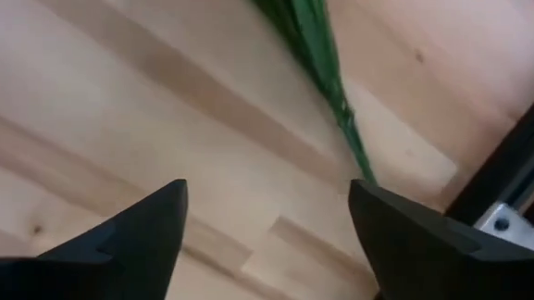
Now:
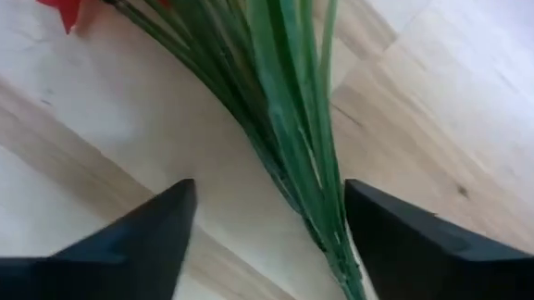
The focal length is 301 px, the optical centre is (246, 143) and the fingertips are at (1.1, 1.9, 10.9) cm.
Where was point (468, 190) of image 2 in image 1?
[423, 56]
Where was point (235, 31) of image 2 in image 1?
out of view
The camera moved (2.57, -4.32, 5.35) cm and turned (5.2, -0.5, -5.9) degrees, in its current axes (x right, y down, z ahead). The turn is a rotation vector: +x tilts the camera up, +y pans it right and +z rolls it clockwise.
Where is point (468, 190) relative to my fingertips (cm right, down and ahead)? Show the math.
Match in image 1: (423, 56)
Lens distortion: small
Corrected for the turn = (423, 56) rotated by (-5.2, 0.5, 5.9) degrees = (430, 103)
Shift in y = 103 - 190 = -87 px
Pixels from centre = 103 - 143 = -40 px
Depth = (focal length * move down - pixels from centre * move ahead) / shift = (301 * (-4.32) - (-40) * 5.35) / (-87) = (-1300.32 - (-214)) / (-87) = -1086.32 / (-87) = 12.5 cm
Right of the camera: about 9.4 cm
Down from the camera: about 2.0 cm
From the fingertips = (right, down, depth) - fingertips = (9.4, 2.0, 12.5) - (1.1, 1.9, 10.9) = (8.3, 0.1, 1.6) cm
Between the fingers? no
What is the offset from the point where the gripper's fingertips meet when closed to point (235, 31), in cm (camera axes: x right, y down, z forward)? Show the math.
Match in image 1: out of view, so can't triangulate
Depth: about 9.4 cm
Right of the camera = (x - centre x) * depth / focal length = (235 - 246) * 9.4 / 301 = -0.3 cm
Down from the camera = (y - centre y) * depth / focal length = (31 - 143) * 9.4 / 301 = -3.5 cm
From the fingertips = (right, down, depth) - fingertips = (-0.3, -3.5, 9.4) - (1.1, 1.9, 10.9) = (-1.4, -5.4, -1.5) cm
Between the fingers? no
